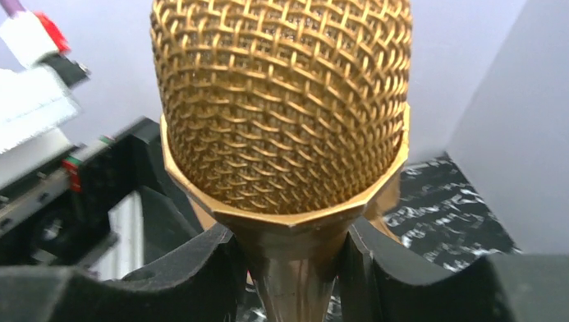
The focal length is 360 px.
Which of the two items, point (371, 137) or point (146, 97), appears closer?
point (371, 137)

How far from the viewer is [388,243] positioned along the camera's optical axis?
9.3 centimetres

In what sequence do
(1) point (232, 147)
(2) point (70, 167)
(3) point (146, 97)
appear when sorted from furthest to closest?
(3) point (146, 97) → (2) point (70, 167) → (1) point (232, 147)

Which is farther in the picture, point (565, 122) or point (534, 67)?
point (534, 67)

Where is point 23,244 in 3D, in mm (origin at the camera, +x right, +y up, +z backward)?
(-138, -44, -192)

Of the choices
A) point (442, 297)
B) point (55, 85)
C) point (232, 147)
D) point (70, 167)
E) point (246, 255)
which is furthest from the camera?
point (70, 167)

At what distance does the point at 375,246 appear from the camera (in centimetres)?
9.1

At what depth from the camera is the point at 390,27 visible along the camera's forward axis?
6.1 cm

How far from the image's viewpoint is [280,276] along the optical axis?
0.102 metres

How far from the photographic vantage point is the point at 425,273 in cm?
7.1

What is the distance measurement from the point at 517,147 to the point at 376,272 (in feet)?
2.521

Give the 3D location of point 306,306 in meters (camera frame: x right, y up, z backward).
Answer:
(0.007, -0.047, -0.115)

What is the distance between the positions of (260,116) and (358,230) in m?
0.057

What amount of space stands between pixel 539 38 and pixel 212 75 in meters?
0.756

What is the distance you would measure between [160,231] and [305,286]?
0.576ft

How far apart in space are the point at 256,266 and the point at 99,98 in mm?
564

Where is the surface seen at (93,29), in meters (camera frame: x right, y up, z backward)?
(-0.259, 0.179, -0.490)

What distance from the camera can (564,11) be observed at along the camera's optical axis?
1.860 feet

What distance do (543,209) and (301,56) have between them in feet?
2.577

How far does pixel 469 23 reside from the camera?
2.069 feet

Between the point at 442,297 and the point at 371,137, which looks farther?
the point at 371,137

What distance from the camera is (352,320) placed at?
9.5cm

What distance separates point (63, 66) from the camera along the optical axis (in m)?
0.165
